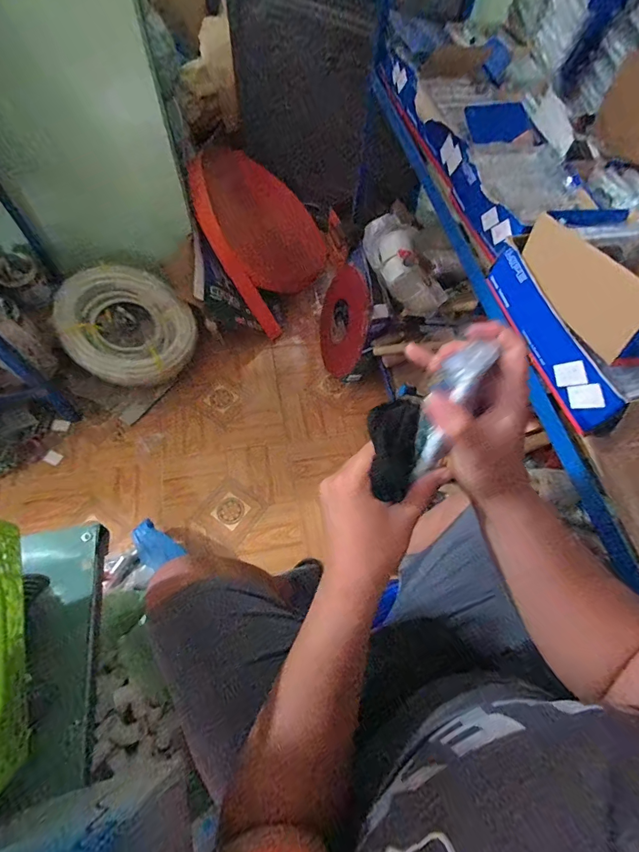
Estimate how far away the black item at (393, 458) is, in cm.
34.2
